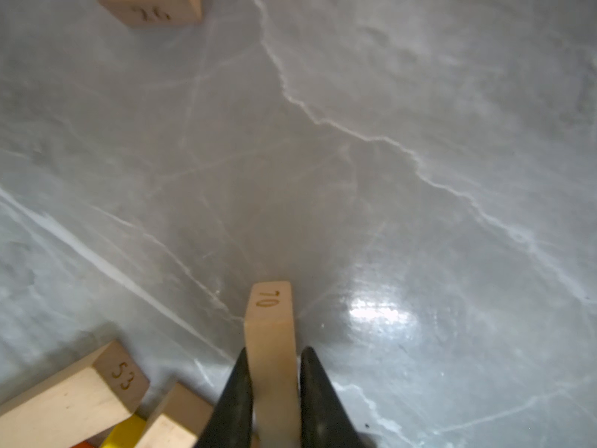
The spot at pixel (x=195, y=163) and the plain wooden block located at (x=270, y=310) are 5.3 centimeters apart.
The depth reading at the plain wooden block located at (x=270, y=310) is 7.9 centimeters.
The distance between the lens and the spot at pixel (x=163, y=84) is 7.8 centimeters.
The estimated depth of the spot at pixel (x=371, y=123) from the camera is 8.5 centimeters.
